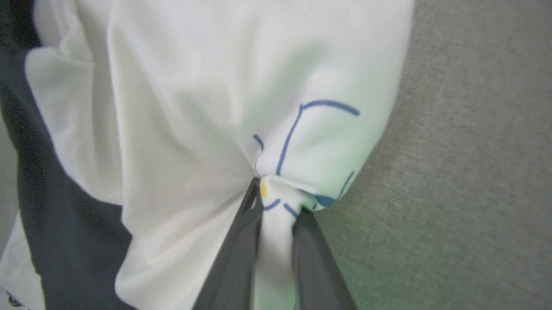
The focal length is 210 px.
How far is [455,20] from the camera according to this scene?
0.358 ft

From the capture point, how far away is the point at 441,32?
0.11 m

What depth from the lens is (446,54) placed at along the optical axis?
0.10 meters
